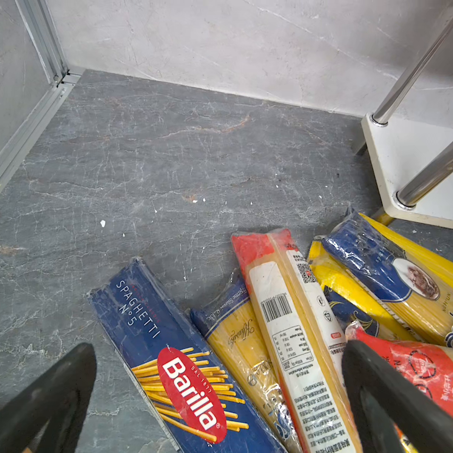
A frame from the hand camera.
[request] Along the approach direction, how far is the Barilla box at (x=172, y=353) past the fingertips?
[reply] 96 mm
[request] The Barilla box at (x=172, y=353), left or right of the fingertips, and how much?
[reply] 43 mm to the left
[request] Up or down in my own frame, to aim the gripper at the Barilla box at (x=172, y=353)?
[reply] down
